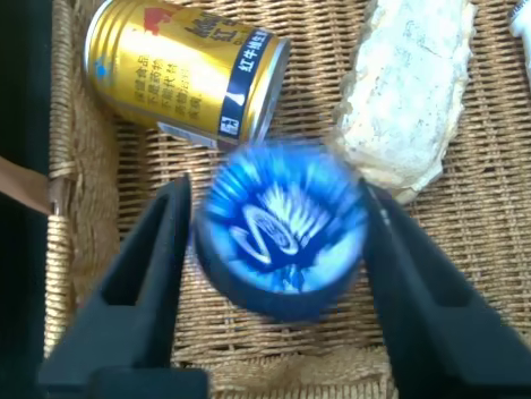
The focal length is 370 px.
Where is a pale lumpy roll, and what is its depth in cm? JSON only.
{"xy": [399, 109], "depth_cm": 18.0}
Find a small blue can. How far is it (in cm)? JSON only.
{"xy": [281, 219], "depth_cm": 11.8}
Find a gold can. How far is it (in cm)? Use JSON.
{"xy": [185, 68], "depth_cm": 16.9}
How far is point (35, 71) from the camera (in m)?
0.25
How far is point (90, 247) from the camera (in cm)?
17.3
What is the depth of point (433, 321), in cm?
8.5
